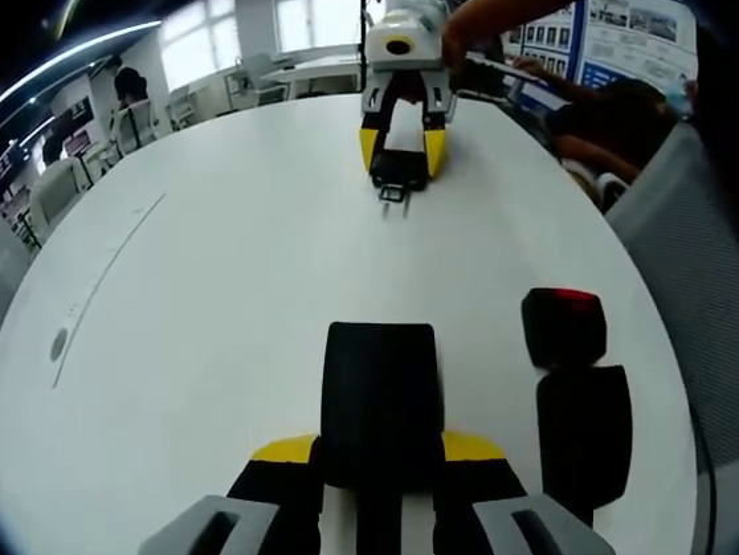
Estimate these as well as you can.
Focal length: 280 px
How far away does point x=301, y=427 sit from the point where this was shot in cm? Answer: Looks like 11.9 centimetres.
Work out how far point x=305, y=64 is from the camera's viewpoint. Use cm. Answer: About 176.3 centimetres from the camera.
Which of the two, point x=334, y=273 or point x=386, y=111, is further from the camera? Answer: Point x=386, y=111 is further.
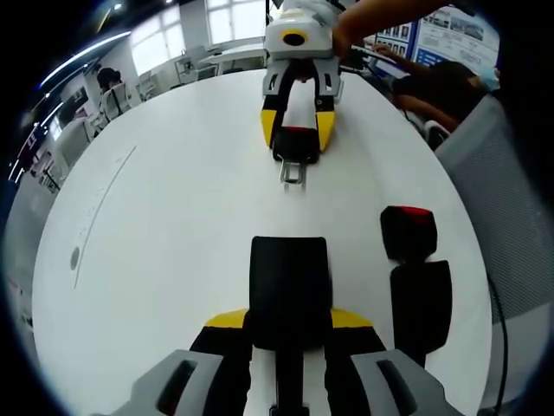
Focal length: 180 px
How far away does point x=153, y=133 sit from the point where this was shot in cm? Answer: Looks like 27.2 centimetres.
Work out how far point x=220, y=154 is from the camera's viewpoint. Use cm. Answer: About 21.0 centimetres from the camera.
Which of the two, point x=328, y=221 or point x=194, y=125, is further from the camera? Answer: Point x=194, y=125 is further.
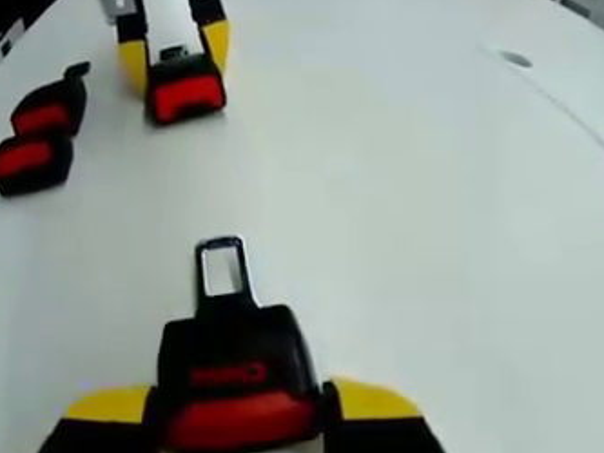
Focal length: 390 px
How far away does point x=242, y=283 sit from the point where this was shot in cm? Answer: Looks like 15.4 centimetres.
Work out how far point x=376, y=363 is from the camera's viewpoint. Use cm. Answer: About 13.7 centimetres from the camera.
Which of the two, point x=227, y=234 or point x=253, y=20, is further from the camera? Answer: Point x=253, y=20 is further.
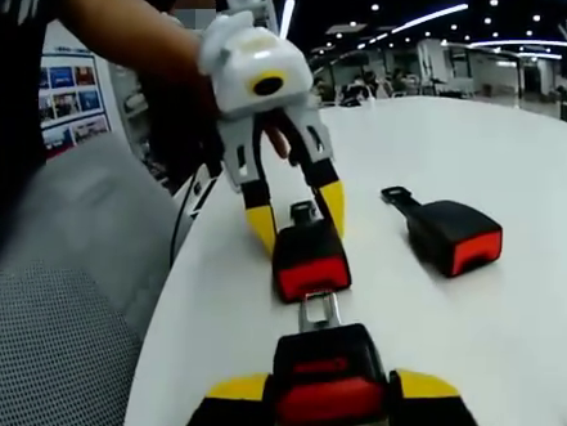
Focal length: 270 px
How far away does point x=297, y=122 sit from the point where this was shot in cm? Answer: Looks like 22.5 centimetres.
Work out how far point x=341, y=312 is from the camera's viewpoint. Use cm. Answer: About 15.5 centimetres from the camera.
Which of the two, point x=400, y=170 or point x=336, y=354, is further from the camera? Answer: Point x=400, y=170 is further.
